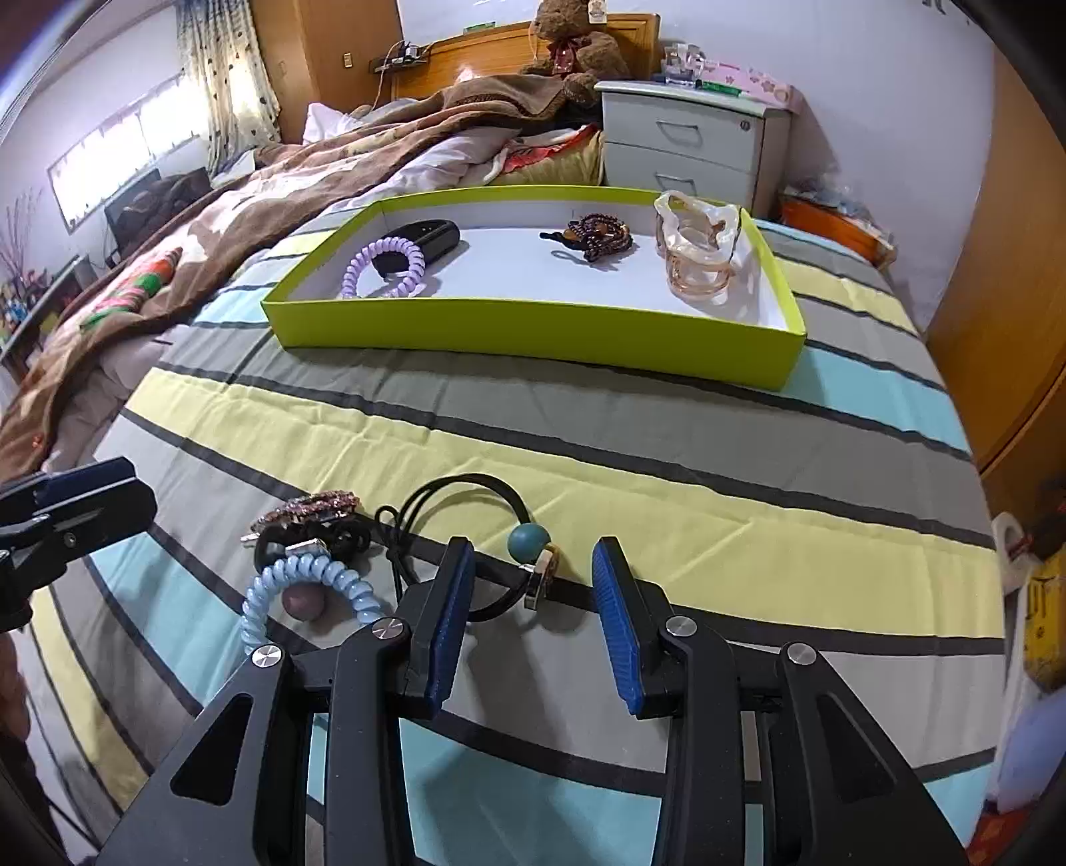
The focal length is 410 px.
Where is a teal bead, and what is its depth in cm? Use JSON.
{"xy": [527, 539], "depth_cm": 12.1}
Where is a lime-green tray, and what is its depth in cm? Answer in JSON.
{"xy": [567, 320], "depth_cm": 15.8}
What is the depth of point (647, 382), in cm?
16.9
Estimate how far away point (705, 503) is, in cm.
13.3
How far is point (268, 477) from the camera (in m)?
0.16
